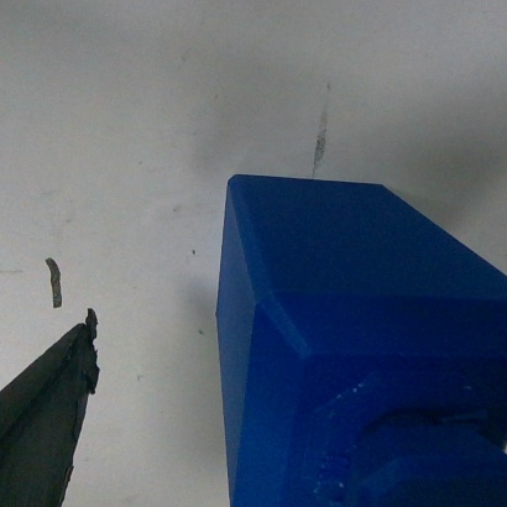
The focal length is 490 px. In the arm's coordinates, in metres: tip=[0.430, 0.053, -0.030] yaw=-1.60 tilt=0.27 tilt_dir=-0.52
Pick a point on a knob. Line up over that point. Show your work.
Knob: pixel (435, 471)
Where the gripper would land: (275, 326)
Error right in the image ≈ 0.013 m
Error up in the image ≈ 0.000 m
Image right, in the arm's axes = (cos(yaw), sin(yaw)) = (cos(-1.60), sin(-1.60)) = (-0.029, -1.000)
Image up, in the arm's axes = (-sin(yaw), cos(yaw)) = (1.000, -0.029)
Move = error right × image right + error up × image up = 0.013 × (-0.029, -1.000) + 0.000 × (1.000, -0.029) = (0.000, -0.013) m
Target = tip + move = (0.430, 0.053) + (0.000, -0.013) = (0.430, 0.040) m
Length of the move = √(0.000² + (-0.013)²) = 0.013 m
Lined up before the move (within 0.02 m)? 0.013 < 0.02, so yes
